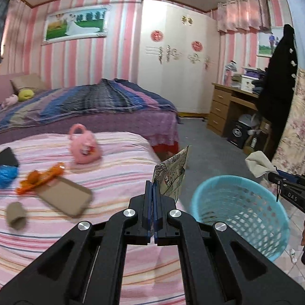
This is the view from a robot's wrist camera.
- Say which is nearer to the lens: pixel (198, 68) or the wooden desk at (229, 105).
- It looks like the wooden desk at (229, 105) is nearer.
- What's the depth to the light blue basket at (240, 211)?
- About 34.2 centimeters.
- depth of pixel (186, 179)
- Close to 108.0 centimeters.
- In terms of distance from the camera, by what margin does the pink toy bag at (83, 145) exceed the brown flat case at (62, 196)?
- My estimate is 7.7 centimeters.
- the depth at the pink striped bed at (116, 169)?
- 33.4 centimeters.
